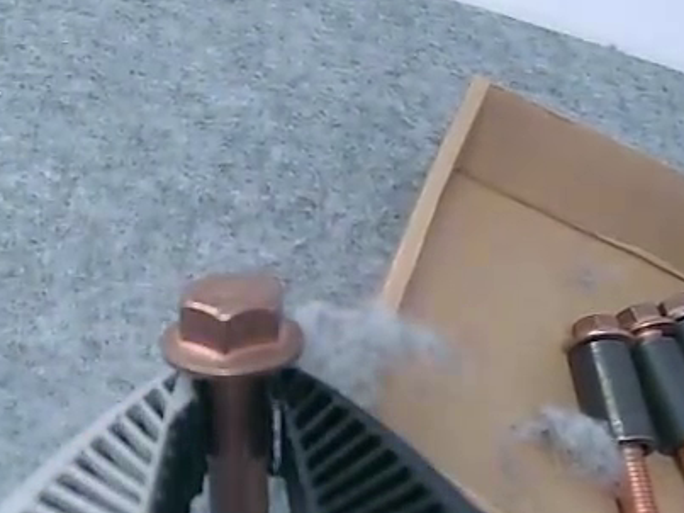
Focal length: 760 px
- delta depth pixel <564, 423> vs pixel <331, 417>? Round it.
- about 4in
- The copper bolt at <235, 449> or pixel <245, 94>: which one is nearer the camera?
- the copper bolt at <235, 449>
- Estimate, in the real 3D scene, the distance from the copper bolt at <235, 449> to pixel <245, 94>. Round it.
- about 8in
